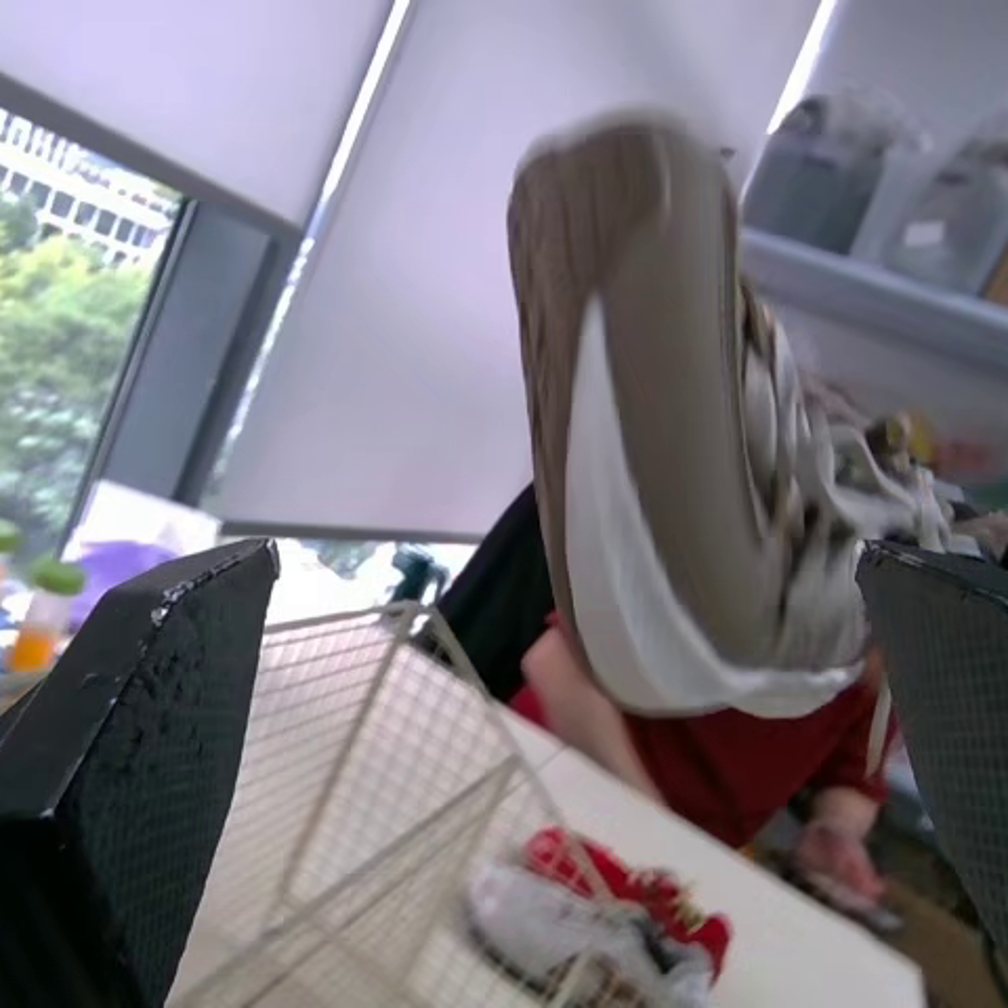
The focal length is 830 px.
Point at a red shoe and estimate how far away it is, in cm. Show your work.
Position in the image: (679, 908)
Endpoints: (536, 835), (727, 944)
Apparent span = sqrt((727 - 536)**2 + (944 - 835)**2) = 220 px
Actual span ~ 14.6 cm
Distance from the camera = focal length * actual span / apparent span = 830 * 14.6 / 220 = 55.1 cm
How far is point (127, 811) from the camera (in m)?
0.064
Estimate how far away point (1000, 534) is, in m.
0.284
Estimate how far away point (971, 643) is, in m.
0.080
